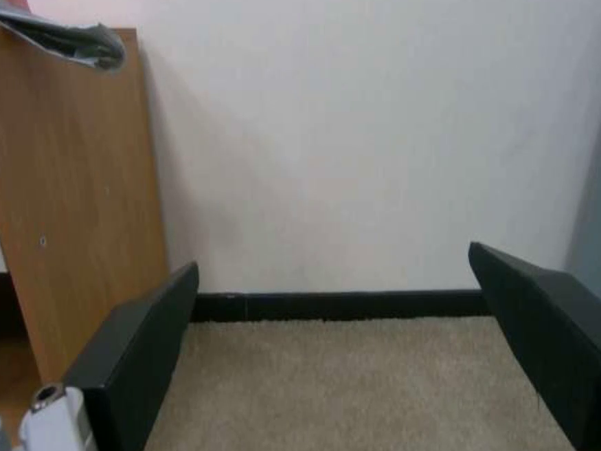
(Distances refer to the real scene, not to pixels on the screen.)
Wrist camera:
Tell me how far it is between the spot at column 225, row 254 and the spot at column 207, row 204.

Roughly 3.7 inches in a straight line.

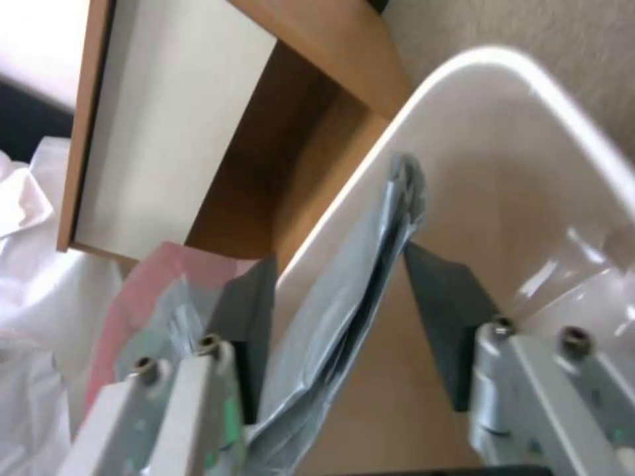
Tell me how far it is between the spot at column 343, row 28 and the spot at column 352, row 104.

Roughly 4.7 inches in a straight line.

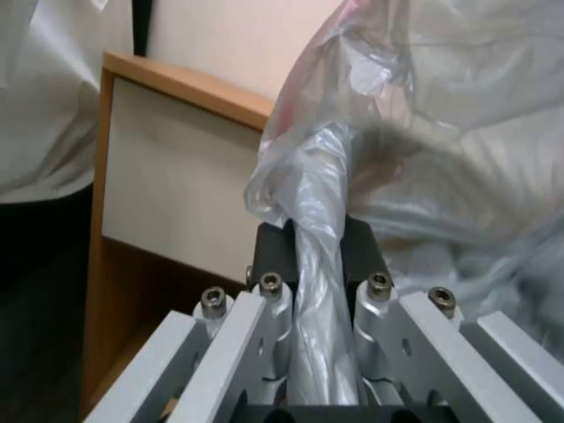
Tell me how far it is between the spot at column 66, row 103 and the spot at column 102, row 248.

Roughly 5.4 inches in a straight line.

